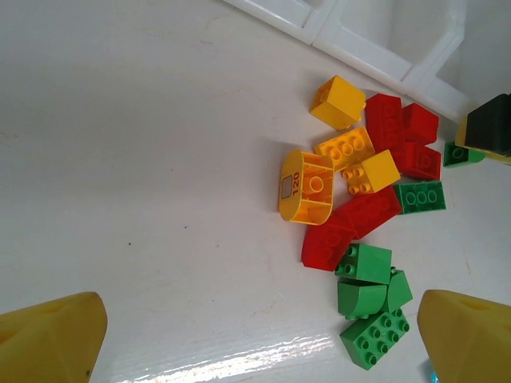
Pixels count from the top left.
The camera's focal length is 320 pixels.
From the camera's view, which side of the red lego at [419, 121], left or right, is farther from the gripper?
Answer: right
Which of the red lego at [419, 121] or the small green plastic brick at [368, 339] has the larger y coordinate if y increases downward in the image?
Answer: the small green plastic brick
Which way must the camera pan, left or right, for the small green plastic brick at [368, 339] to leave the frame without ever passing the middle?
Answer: left
